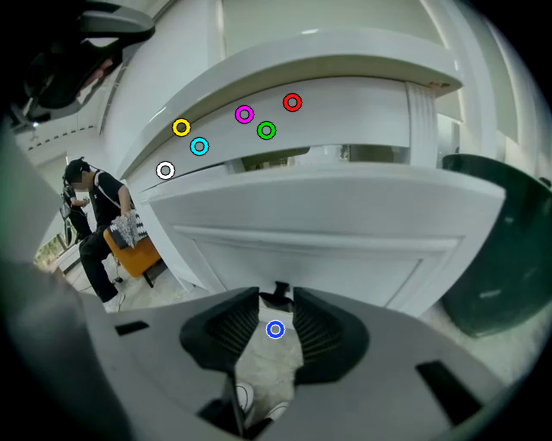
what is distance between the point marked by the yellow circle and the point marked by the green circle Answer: 16.1 cm.
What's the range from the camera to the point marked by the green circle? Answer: 15.6 cm.
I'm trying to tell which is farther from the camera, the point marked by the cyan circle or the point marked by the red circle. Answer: The point marked by the cyan circle.
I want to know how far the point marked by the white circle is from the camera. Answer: 25.3 cm.
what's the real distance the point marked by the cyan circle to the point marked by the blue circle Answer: 69.1 cm.
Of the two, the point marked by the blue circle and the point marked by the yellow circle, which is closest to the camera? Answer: The point marked by the yellow circle.
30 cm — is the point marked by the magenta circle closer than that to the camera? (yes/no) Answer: Yes.
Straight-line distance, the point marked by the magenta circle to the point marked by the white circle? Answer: 25.7 cm.
